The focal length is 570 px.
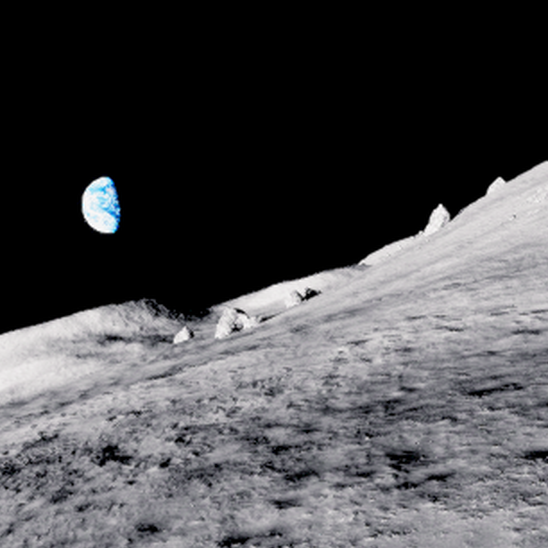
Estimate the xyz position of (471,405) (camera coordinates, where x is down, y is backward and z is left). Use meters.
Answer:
(2.39, -9.82, -3.61)

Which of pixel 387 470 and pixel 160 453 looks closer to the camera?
pixel 387 470

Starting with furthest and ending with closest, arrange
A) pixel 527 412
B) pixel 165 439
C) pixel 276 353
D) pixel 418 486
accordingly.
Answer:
pixel 276 353 > pixel 165 439 > pixel 527 412 > pixel 418 486

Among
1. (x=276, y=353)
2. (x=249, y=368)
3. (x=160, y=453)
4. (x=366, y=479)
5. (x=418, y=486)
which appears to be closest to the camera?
(x=418, y=486)

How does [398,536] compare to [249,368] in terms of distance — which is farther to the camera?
[249,368]

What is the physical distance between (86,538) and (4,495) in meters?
7.81

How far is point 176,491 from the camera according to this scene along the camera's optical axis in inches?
413

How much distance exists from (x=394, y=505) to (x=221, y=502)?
349 cm

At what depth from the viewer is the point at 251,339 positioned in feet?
163

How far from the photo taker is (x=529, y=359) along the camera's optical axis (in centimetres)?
1199

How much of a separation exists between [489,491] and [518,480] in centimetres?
37

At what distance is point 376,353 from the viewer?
19688mm

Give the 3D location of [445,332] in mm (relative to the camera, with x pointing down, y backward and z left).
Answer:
(2029, -19299, -5960)

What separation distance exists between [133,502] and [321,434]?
3.77 m

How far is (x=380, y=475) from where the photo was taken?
303 inches

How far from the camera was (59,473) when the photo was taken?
649 inches

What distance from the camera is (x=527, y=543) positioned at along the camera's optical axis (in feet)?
15.0

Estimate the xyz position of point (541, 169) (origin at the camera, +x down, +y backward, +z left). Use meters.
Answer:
(-11.99, -65.99, -31.19)

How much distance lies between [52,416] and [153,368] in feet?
70.9

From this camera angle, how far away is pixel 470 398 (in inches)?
407

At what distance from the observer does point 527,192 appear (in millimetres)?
59155

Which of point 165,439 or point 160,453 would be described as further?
point 165,439

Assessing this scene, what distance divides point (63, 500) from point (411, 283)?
34721 millimetres
